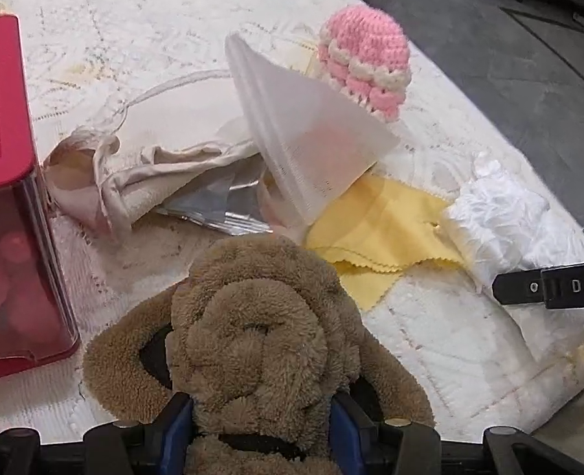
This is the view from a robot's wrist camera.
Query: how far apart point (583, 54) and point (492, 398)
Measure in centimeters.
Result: From point (583, 54) to point (492, 398) it is 251.8 cm.
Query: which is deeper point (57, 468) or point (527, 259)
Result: Between point (57, 468) and point (527, 259), the one lying at greater depth is point (527, 259).
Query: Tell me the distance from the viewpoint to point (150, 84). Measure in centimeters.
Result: In camera coordinates, point (150, 84) has a depth of 35.0 cm.
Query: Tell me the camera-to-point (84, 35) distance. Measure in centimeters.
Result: The depth of point (84, 35) is 38.1 cm.
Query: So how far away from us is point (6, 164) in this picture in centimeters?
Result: The camera is separated from point (6, 164) by 12.3 cm.
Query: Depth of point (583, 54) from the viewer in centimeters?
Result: Point (583, 54) is at a depth of 205.1 cm.
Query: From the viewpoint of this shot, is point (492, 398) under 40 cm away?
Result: Yes
